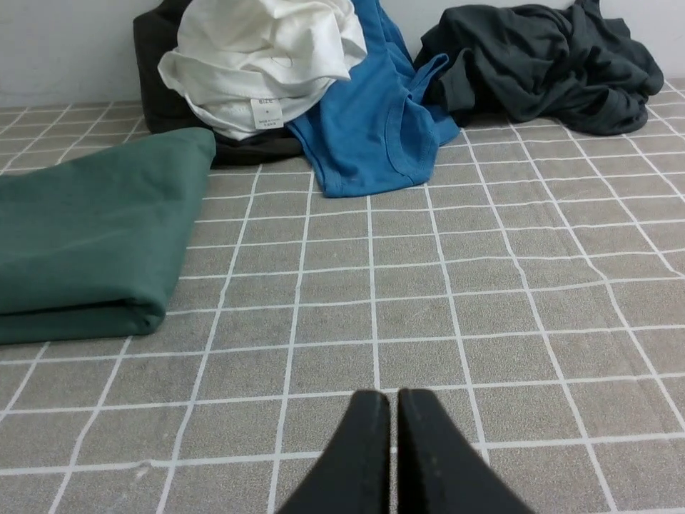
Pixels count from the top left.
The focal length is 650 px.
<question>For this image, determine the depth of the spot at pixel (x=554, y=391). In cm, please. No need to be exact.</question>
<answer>About 32cm</answer>
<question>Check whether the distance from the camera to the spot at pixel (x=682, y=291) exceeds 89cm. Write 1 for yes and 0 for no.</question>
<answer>0</answer>
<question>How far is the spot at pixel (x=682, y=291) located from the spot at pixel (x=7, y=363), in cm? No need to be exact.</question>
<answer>About 40cm</answer>
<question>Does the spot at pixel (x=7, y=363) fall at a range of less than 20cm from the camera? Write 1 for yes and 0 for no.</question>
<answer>0</answer>
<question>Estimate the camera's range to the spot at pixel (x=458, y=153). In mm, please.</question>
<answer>About 583mm</answer>
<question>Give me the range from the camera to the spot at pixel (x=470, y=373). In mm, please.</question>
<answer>About 340mm</answer>
